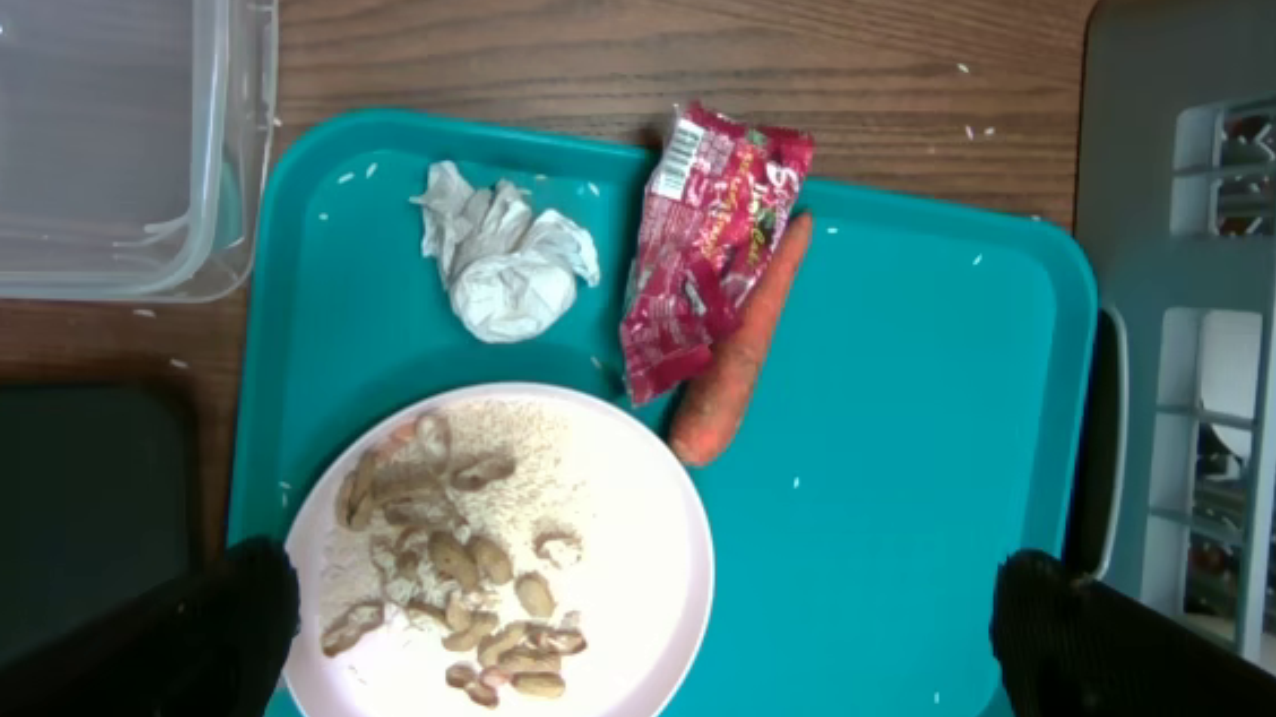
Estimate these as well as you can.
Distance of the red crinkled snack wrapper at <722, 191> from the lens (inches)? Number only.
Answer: 12.6
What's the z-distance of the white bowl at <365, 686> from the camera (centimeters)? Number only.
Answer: 31.6
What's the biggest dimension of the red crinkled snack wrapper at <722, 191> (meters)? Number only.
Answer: 0.128
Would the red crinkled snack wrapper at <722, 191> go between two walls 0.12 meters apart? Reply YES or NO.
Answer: YES
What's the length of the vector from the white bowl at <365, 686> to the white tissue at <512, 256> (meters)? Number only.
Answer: 0.198
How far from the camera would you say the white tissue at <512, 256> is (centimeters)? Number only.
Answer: 29.8
